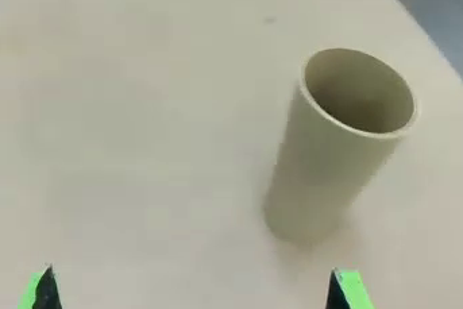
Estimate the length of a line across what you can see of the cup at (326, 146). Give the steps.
Real size ≈ 7.1 cm
Edges: (285, 130), (379, 168)
Size in the image = √((379 - 285)² + (168 - 130)²) = 101 px
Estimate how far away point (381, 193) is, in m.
0.456
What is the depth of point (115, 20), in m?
0.581
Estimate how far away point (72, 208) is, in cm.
41.1
